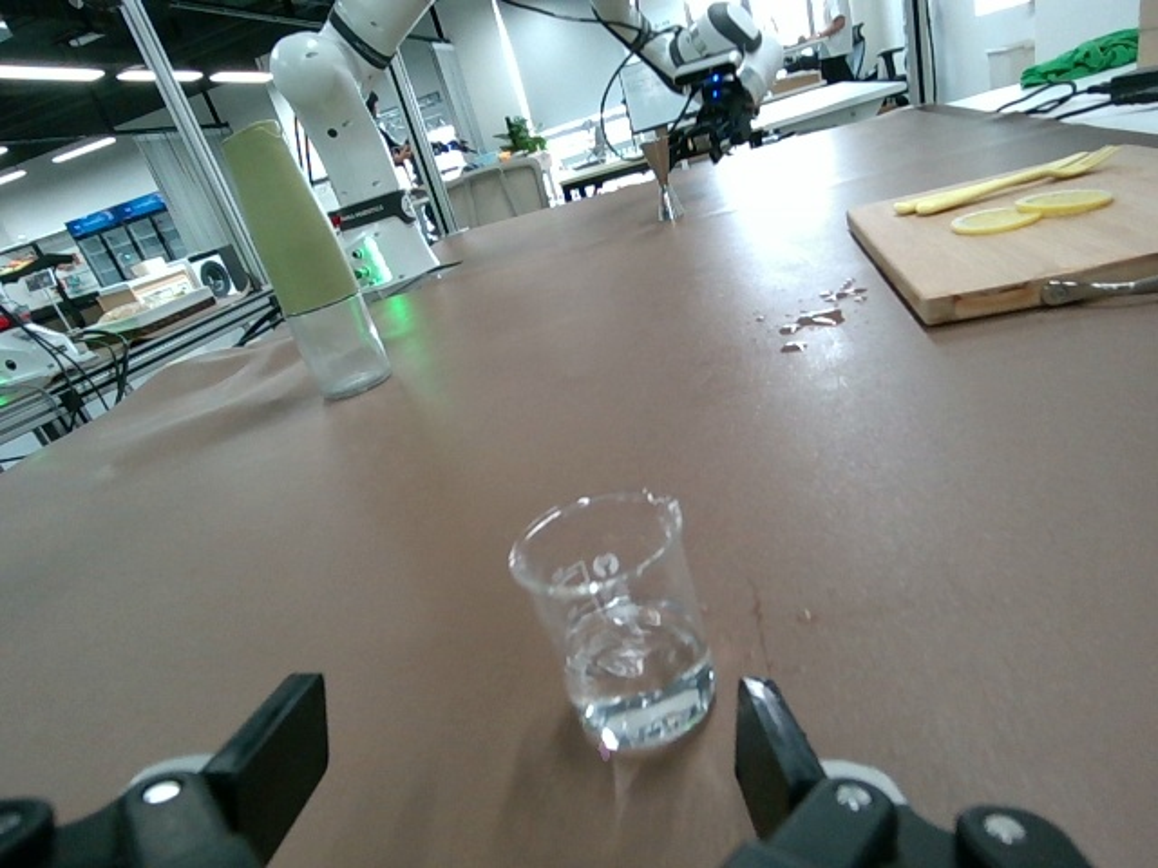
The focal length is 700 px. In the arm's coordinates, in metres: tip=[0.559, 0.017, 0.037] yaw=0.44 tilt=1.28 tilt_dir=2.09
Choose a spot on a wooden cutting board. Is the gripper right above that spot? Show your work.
Wooden cutting board: at (950, 275)
Where the gripper would land: (592, 818)
Error right in the image ≈ 0.244 m
Error up in the image ≈ 0.306 m
Image right, in the arm's axes = (cos(yaw), sin(yaw)) = (cos(0.44), sin(0.44)) = (0.905, 0.426)
Image up, in the arm's axes = (-sin(yaw), cos(yaw)) = (-0.426, 0.905)
Move = error right · image right + error up · image up = 0.244 · (0.905, 0.426) + 0.306 · (-0.426, 0.905) = (0.090, 0.381) m
New position = tip + move = (0.559, 0.017) + (0.090, 0.381) = (0.649, 0.398) m
Length of the move = √(0.090² + 0.381²) = 0.391 m
Lined up (within 0.02 m)? 0.391 ≥ 0.02, so no
